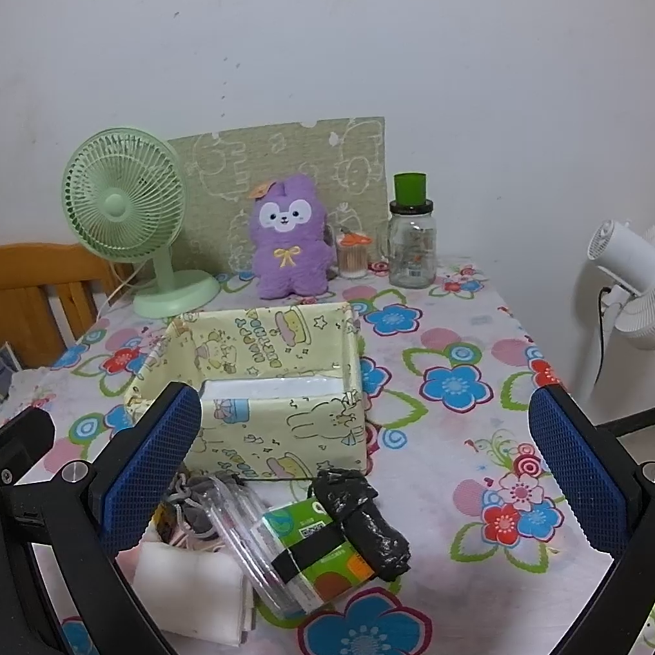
### Judging sizes from this photo as if everything were the same distance away, would you overestimate or underestimate the size of the purple plush toy at (293, 258) relative to the green packet at (343, 569)?
Underestimate.

### Starting a slow upward pan at the bottom of the picture, which would a viewer see before the other: the purple plush toy at (293, 258) or the green packet at (343, 569)?
The green packet.

